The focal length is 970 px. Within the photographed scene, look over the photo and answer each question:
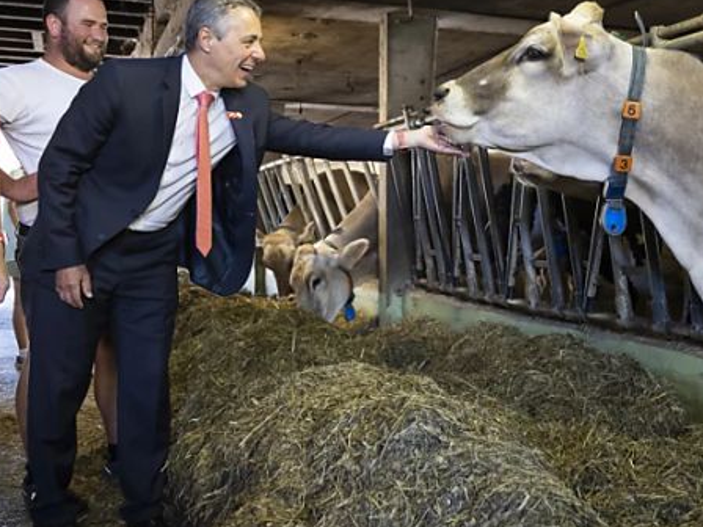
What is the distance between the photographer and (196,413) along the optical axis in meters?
3.97

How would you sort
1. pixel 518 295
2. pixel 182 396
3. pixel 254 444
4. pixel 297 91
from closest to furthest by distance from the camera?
pixel 254 444 < pixel 182 396 < pixel 518 295 < pixel 297 91

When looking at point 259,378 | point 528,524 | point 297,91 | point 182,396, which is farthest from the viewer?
point 297,91

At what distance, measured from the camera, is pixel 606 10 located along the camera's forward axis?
8.41 meters

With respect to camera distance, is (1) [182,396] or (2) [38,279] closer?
(2) [38,279]

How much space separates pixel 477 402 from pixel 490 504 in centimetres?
120

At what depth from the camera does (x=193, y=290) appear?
779cm

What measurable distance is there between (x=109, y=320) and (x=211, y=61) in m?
0.93

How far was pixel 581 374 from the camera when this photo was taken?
11.8 ft

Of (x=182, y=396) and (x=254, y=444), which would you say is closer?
(x=254, y=444)

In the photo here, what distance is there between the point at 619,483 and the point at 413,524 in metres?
0.84

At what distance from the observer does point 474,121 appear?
12.6ft

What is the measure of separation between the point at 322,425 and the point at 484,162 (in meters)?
3.42

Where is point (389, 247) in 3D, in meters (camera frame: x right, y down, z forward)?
(0.30, -0.13, 7.49)

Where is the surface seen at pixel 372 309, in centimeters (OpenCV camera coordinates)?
(18, 39, 821)

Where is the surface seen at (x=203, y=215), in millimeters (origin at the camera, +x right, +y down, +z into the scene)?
(-458, -149, 3034)

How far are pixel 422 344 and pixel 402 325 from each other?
3.29 feet

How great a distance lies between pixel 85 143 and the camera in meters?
2.95

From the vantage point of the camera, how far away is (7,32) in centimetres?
1307

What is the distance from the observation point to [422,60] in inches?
321

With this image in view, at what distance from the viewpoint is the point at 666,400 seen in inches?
136

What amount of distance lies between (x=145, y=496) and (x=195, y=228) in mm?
881

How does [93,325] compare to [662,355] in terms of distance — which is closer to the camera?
[93,325]
